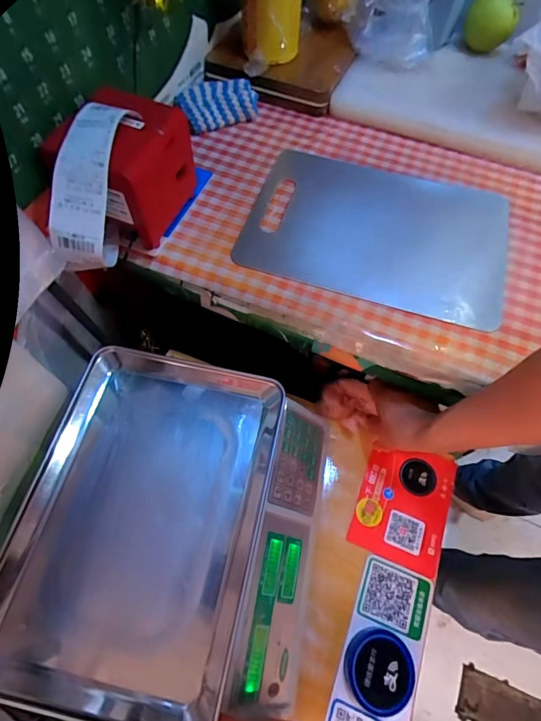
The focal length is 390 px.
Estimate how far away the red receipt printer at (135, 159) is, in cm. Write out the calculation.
Edge pixels: (67, 118), (182, 209)
True size ≈ 18.1 cm
Apparent size = sqrt((182 - 67)^2 + (209 - 118)^2) = 147 px
Distance from the camera = focal length * true size / apparent size = 390 * 18.1 / 147 = 48.0 cm
